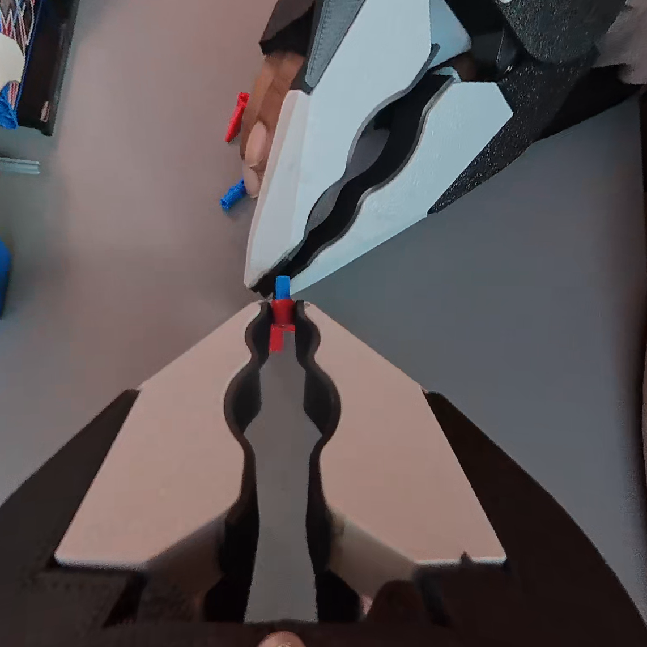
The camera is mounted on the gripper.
**Between pixel x=59, y=490 and pixel x=369, y=171, what's closest to the camera? Answer in a sentence.**
I'd say pixel x=59, y=490.

**Check which of pixel x=634, y=528 and pixel x=584, y=540 is farther from the camera. Tell me briefly.**
Pixel x=634, y=528.

**How much distance separates the camera from pixel x=224, y=42? Tell me briefly.**
224 mm, roughly.

**From where this photo was taken, how far away is pixel x=93, y=97? Tell me briefly.**
About 191 mm from the camera.

**What's the distance to pixel x=614, y=194 from the camera position? Tell me briefly.**
Looks like 277 mm.

**How far would I have to move to get from pixel x=614, y=194 to pixel x=93, y=97 in a straight line? Tell me briefly.**
Just about 274 mm.

